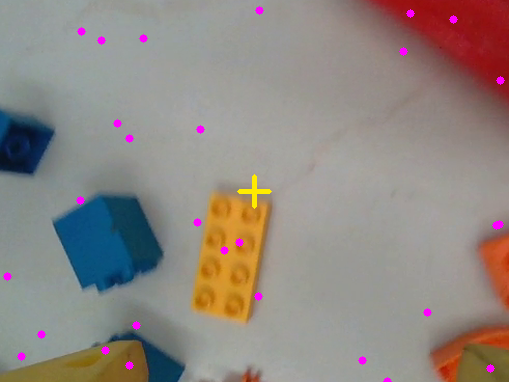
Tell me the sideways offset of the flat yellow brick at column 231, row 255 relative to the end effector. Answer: Close to 3.6 cm left.
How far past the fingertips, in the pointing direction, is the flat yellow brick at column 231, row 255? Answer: Around 10.9 cm to go.
